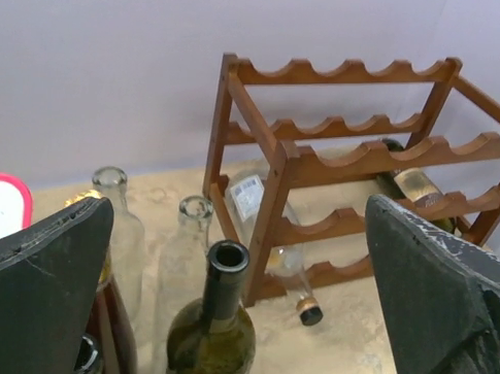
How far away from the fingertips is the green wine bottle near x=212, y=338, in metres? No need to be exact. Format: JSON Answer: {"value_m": 0.23}
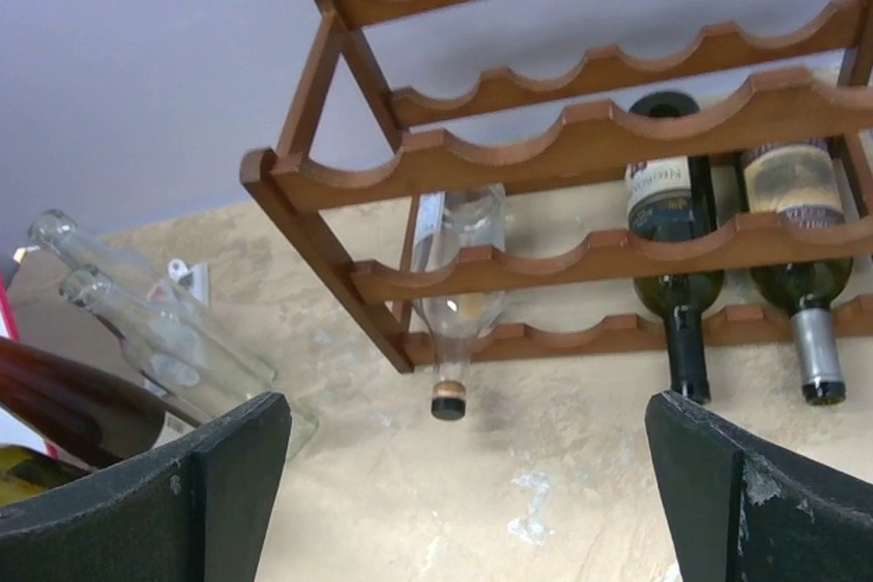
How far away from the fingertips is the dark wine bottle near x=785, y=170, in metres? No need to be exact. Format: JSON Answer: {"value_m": 0.44}
